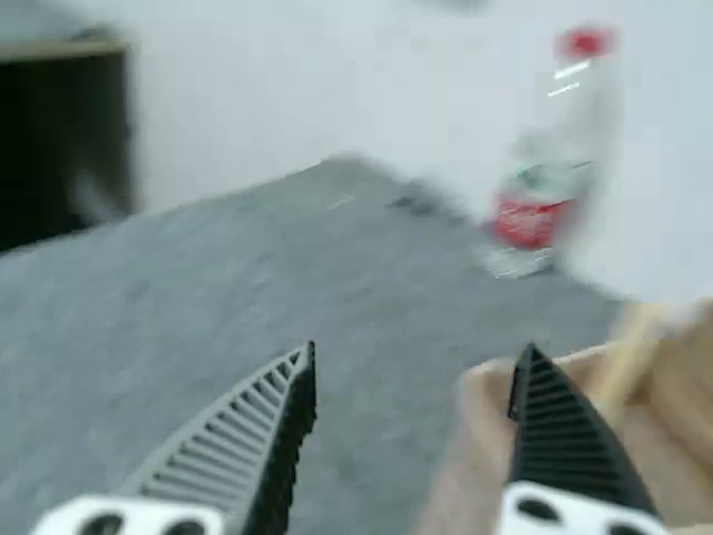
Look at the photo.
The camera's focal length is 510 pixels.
How far is the spot at pixel <350, 287> from where the picture was taken (metres)? Number only.
0.421
What depth would a depth sensor at the camera report for the spot at pixel <179, 334> (metres)? Number only.
0.347
What's nearer the camera in this picture, the spot at pixel <375, 95> or the spot at pixel <674, 292>?
spot at pixel <674, 292>
